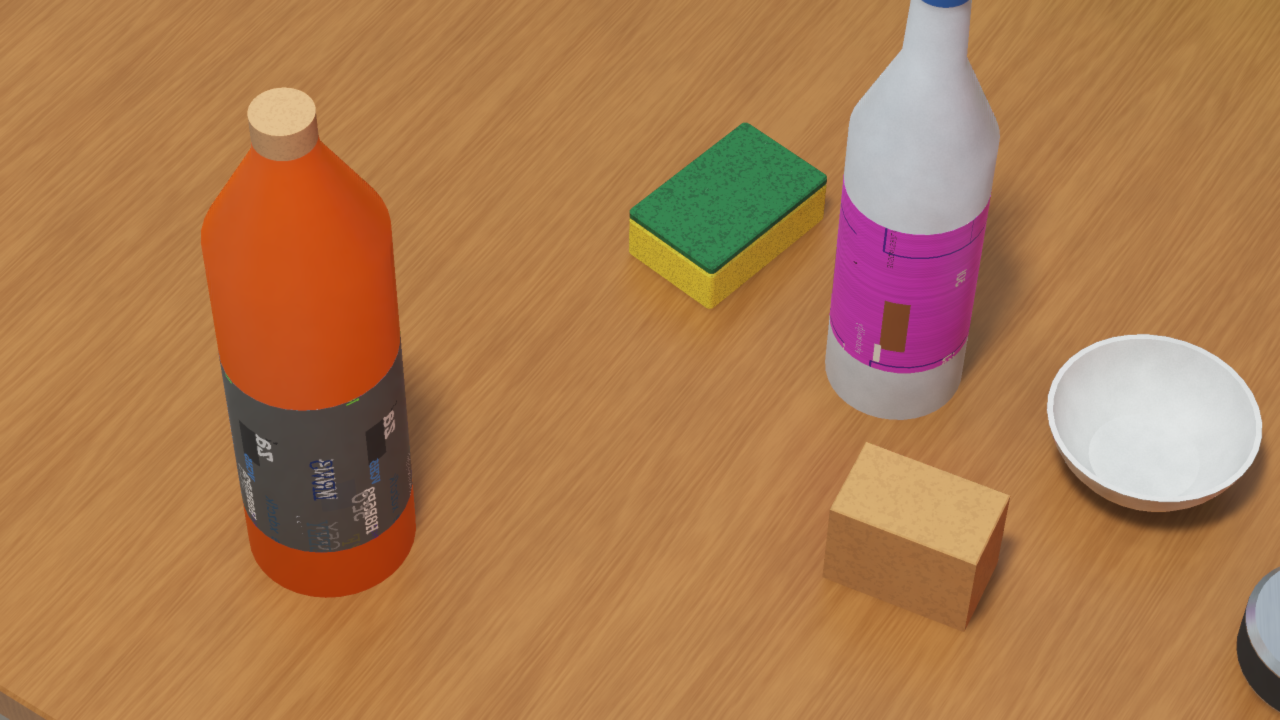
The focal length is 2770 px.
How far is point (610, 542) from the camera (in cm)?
145.7
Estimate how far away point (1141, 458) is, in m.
1.493
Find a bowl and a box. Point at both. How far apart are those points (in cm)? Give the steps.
Bowl: at (1153, 422), depth ≈ 150.8 cm
Box: at (915, 536), depth ≈ 138.7 cm
Gap in the image plane ≈ 15.2 cm
Depth gap = 150.8 − 138.7 = 12.1 cm
Distance = √(gap in the image plane² + depth gap²) = √(15.2² + 12.1²) = 19.4 cm
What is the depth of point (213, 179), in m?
1.621
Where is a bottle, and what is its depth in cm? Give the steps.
Pixel: (311, 357)
Opposite edges: (218, 350), (400, 334)
Size in pixels = √((400 − 218)² + (350 − 334)²) = 183 px
Physical size ≈ 8.6 cm
Distance from the camera = focal length × physical size / size in pixels = 2770 × 8.6 / 183 = 130.2 cm
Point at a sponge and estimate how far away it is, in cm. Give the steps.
Pixel: (727, 214)
Opposite edges: (655, 271), (797, 156)
Size in pixels = √((797 − 655)² + (271 − 156)²) = 183 px
Physical size ≈ 10.7 cm
Distance from the camera = focal length × physical size / size in pixels = 2770 × 10.7 / 183 = 162.0 cm
